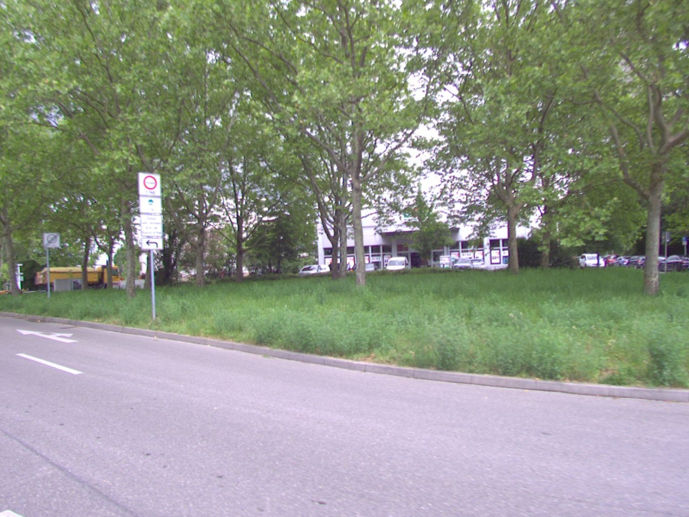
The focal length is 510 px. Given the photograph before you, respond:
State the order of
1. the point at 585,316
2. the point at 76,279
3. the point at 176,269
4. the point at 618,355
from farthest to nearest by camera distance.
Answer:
the point at 176,269
the point at 76,279
the point at 585,316
the point at 618,355

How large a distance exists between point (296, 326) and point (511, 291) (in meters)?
8.87

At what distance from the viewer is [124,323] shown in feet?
44.2

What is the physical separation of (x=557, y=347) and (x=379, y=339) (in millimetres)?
2796

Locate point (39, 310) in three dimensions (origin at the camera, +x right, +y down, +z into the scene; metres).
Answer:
(-11.10, 1.85, 18.32)

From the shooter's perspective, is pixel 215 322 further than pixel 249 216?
No

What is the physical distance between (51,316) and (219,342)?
1090 centimetres

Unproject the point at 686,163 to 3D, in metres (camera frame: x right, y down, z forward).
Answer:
(8.58, -2.33, 12.96)

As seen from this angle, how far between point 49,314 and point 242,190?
88.7 feet

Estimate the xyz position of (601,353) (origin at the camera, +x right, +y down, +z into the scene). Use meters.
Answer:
(3.31, 1.19, 6.60)

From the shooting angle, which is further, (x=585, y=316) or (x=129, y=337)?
(x=129, y=337)

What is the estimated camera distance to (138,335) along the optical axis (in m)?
12.5

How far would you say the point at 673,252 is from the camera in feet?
207

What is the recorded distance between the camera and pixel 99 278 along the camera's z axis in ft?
172

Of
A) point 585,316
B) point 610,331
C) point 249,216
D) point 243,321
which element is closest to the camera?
point 610,331

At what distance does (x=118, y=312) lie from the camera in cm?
1630

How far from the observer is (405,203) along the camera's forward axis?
36.8m

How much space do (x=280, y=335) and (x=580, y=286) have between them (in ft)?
36.3

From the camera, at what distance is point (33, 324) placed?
16.9m

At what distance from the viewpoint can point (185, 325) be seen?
478 inches

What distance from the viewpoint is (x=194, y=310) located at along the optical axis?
497 inches

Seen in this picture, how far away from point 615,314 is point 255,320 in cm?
736

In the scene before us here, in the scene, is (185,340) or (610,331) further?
(185,340)
